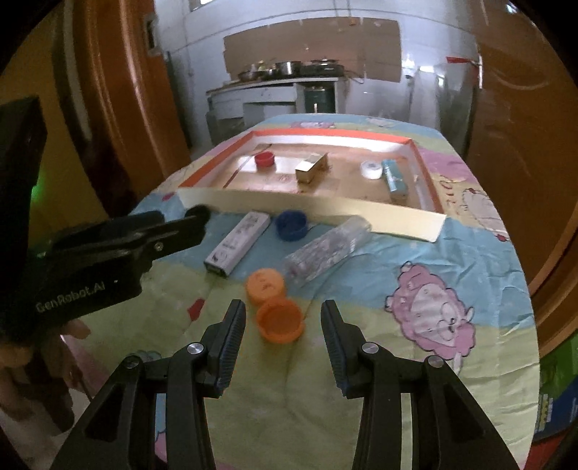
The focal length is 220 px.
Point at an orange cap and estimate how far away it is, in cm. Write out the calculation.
Position in the image: (280, 317)
Edge pixels: (257, 326), (302, 314)
Apparent size = √((302 - 257)² + (326 - 314)²) = 47 px
True size ≈ 3.0 cm
Depth = focal length × true size / apparent size = 220 × 3.0 / 47 = 14.0 cm
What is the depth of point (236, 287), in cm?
17.4
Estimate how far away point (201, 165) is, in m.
0.37
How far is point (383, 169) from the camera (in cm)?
27.1
